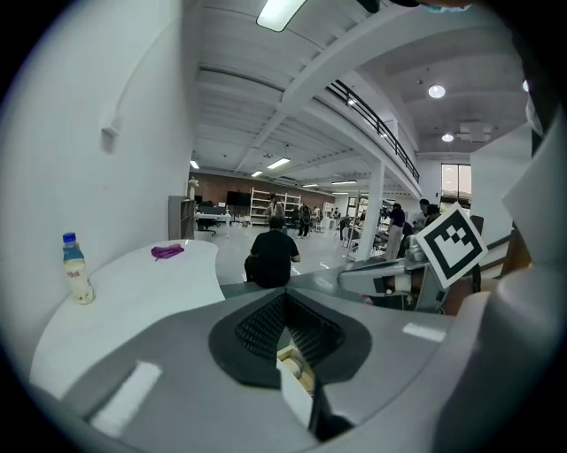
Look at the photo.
Operator: Can you tell if the spot at x=233, y=292 is closer to the camera than the spot at x=233, y=119?
Robot: Yes.
Operator: Estimate depth: the spot at x=183, y=211. In m, please.
Robot: 1.41
Operator: distance from camera to the spot at x=198, y=172? In m, please.
Robot: 4.50
Operator: Distance from camera: which is greater, the spot at x=188, y=249 or the spot at x=343, y=181?
Robot: spot at x=343, y=181
